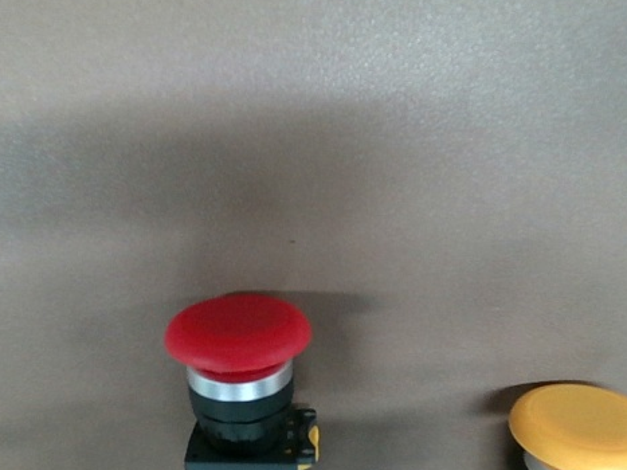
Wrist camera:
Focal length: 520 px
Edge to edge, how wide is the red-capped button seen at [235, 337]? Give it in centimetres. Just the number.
4
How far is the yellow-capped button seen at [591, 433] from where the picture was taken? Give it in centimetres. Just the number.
14
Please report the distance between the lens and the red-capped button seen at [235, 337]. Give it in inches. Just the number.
5
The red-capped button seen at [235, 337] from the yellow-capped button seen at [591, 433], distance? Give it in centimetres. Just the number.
10
